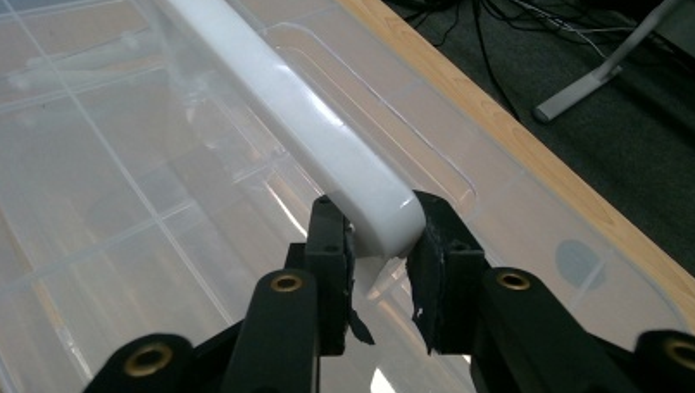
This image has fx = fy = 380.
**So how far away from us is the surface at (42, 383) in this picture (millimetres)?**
252

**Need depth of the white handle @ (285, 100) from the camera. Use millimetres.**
103

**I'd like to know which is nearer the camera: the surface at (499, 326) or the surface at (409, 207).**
surface at (499, 326)

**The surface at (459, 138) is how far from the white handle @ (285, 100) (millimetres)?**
323

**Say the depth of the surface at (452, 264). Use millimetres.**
74

